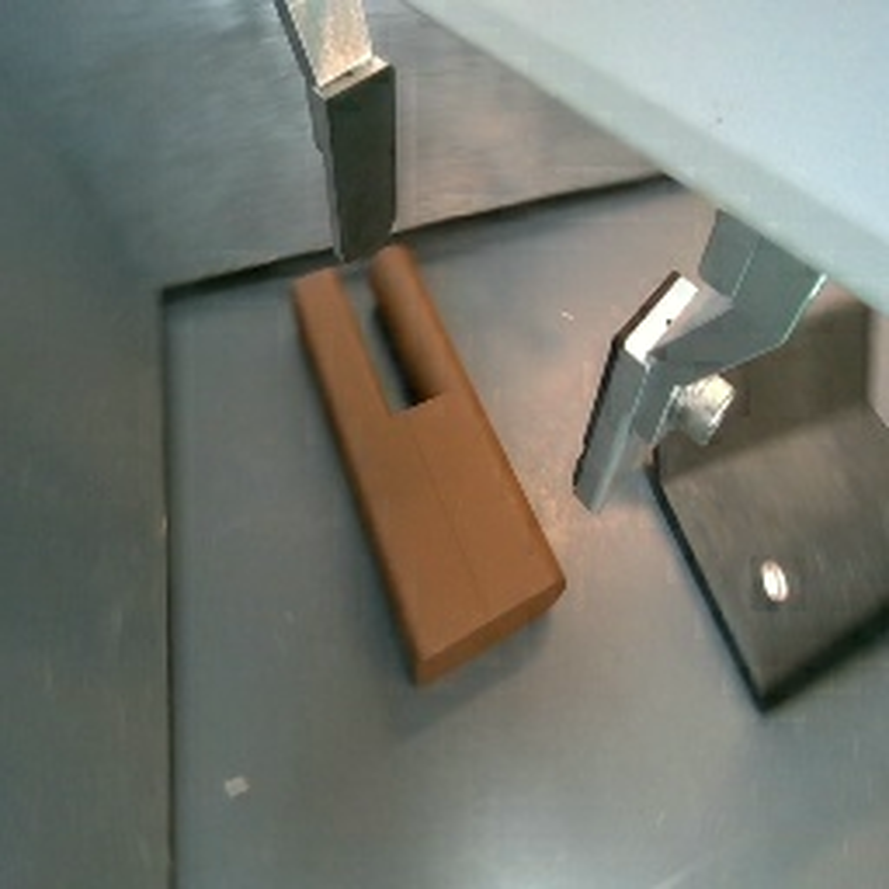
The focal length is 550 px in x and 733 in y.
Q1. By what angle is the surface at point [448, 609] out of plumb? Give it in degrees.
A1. 89

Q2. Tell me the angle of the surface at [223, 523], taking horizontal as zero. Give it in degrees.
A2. 0

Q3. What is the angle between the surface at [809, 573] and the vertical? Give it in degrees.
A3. 88

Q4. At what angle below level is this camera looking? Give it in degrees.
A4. 55

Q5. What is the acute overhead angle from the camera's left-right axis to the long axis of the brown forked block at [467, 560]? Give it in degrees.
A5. 65

